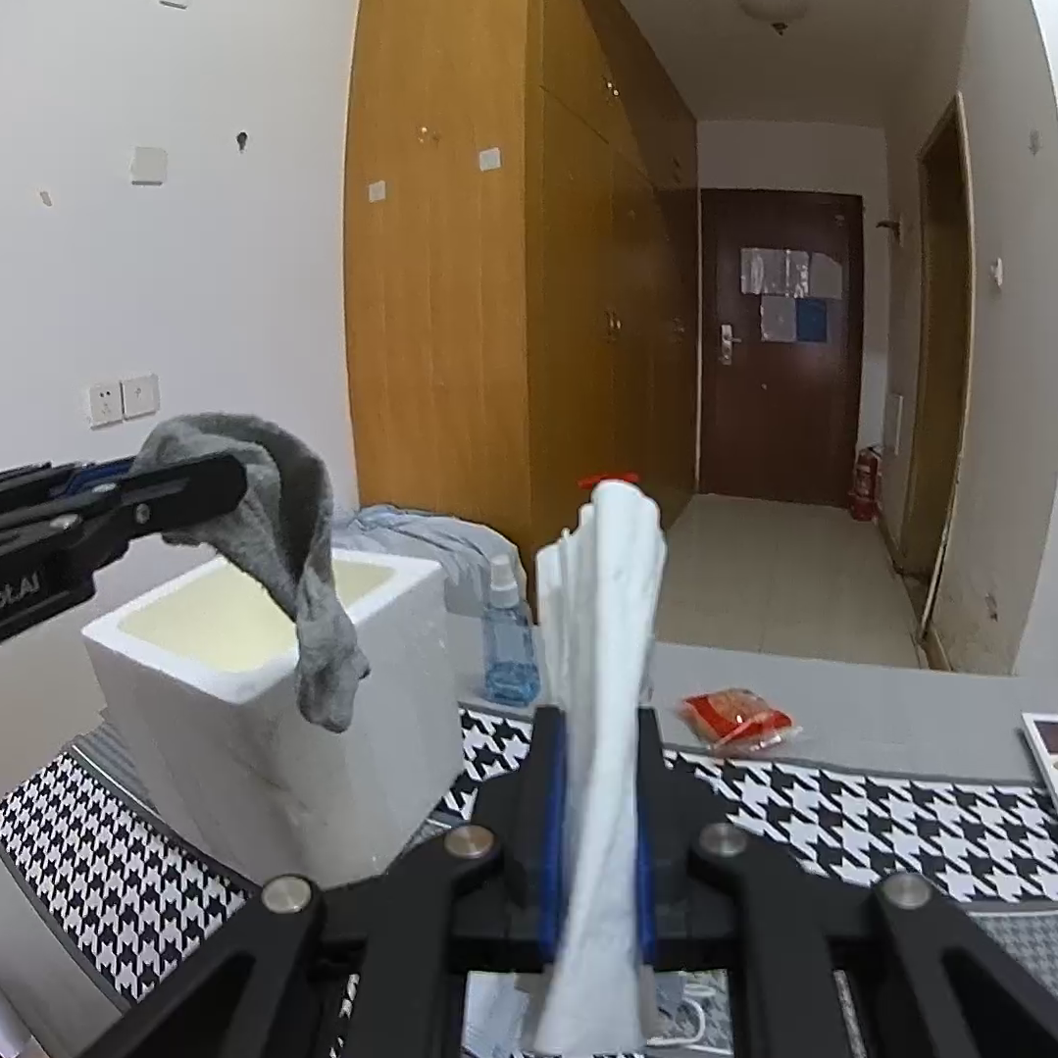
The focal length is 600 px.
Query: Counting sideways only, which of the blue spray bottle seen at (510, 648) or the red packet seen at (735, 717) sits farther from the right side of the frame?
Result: The blue spray bottle.
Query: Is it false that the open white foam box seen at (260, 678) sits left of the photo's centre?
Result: No.
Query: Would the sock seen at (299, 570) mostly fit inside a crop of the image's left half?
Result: Yes.
